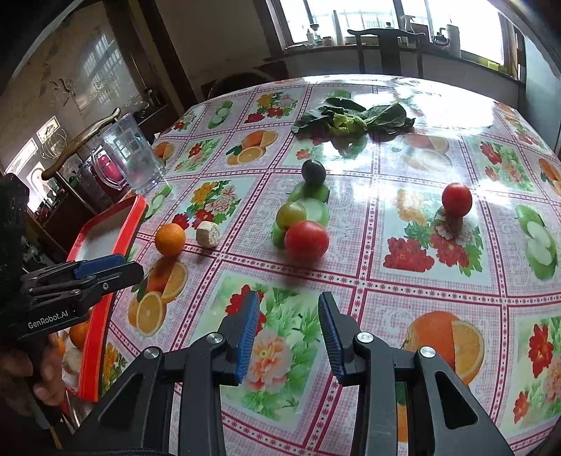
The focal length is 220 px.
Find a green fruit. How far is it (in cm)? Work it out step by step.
Position in the image: (291, 213)
Edge pixels: (276, 222), (303, 207)
Apparent span = sqrt((303 - 276)^2 + (222 - 207)^2) = 31 px
True span ≈ 2.6 cm
Distance = focal length * true span / apparent span = 220 * 2.6 / 31 = 18.5 cm
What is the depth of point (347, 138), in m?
0.256
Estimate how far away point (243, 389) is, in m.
0.117
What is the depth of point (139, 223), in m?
0.267
